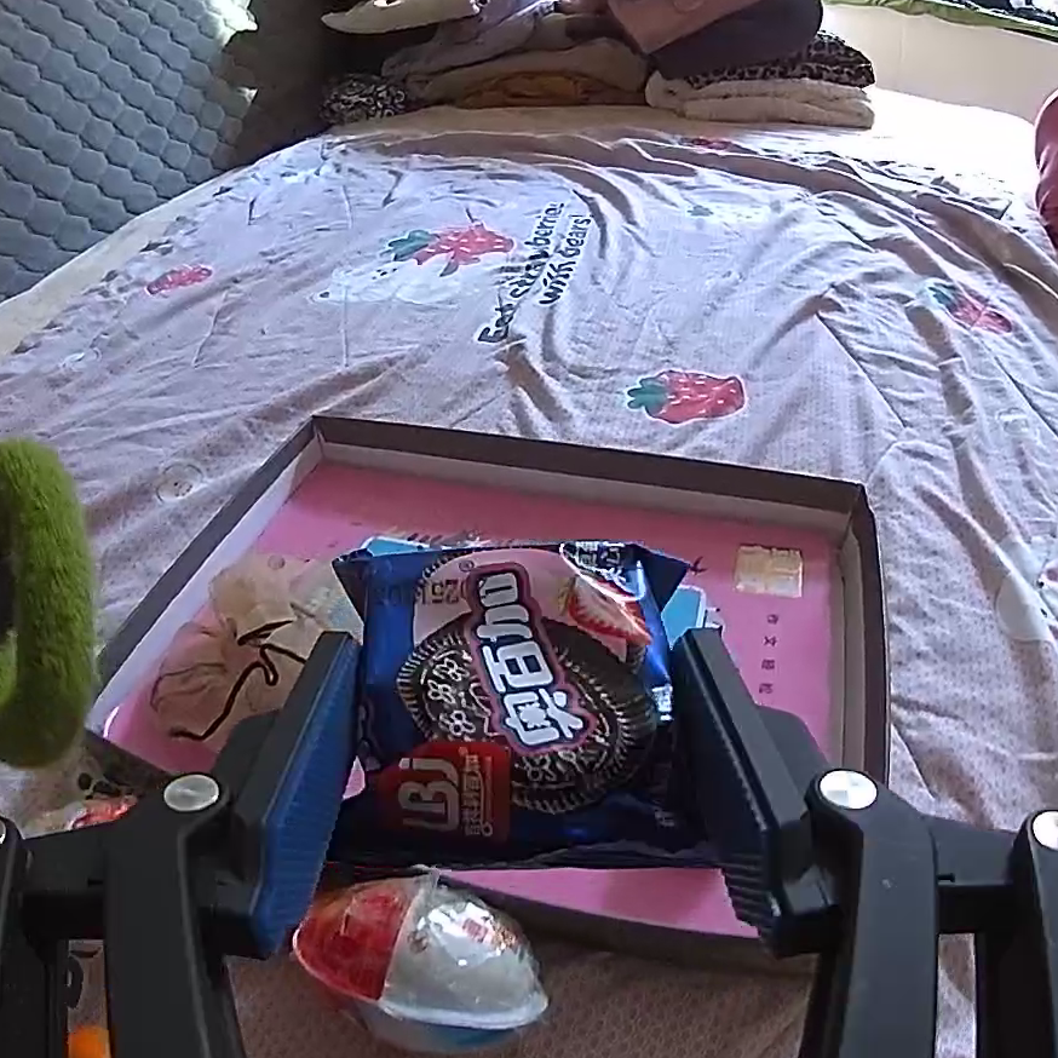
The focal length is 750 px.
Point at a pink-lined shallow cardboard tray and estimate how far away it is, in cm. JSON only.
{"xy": [781, 551], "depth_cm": 33.8}
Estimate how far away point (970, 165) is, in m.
0.87
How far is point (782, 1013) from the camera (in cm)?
17.3
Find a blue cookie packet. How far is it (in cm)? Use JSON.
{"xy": [518, 731], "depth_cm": 10.3}
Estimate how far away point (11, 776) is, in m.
0.25
